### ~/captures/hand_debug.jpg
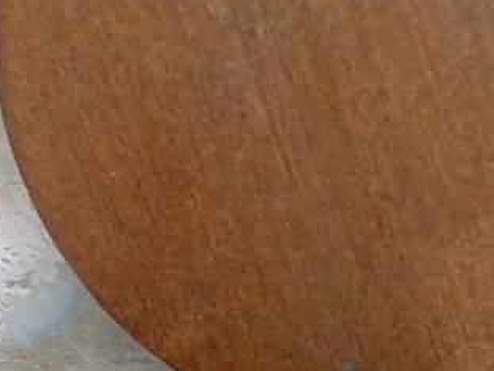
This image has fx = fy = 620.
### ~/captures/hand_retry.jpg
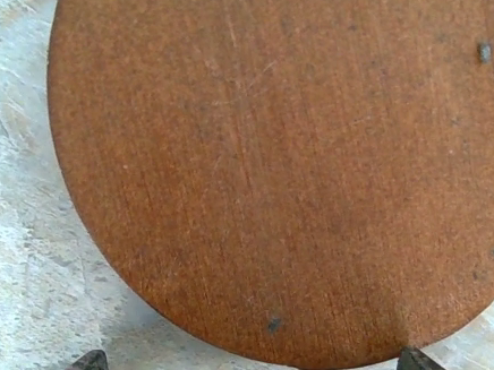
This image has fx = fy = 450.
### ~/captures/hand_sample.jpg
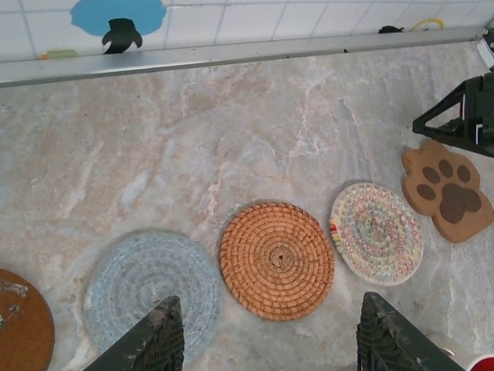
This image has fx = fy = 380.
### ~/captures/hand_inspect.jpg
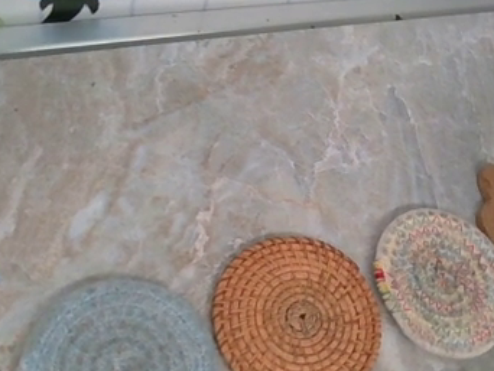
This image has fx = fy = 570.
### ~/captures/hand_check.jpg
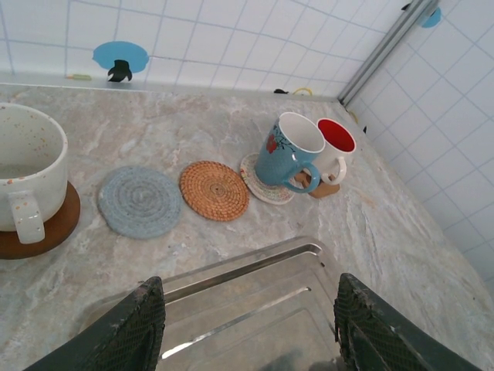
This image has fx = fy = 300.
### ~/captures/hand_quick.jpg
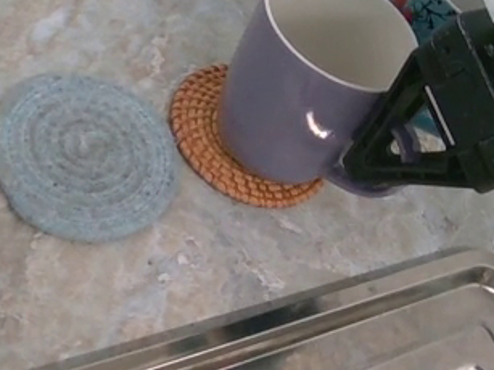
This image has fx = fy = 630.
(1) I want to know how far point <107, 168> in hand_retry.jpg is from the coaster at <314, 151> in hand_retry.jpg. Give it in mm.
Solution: 40
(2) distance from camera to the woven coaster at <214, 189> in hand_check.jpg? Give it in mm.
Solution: 449
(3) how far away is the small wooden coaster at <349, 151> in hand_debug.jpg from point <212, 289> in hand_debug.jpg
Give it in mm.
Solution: 26
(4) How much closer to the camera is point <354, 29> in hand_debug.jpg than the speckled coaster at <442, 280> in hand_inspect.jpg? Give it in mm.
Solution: 292
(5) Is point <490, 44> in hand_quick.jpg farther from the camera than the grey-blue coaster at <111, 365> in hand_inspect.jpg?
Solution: no
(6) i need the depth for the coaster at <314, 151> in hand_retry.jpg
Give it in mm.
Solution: 88
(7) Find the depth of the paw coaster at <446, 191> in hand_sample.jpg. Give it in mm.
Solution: 417
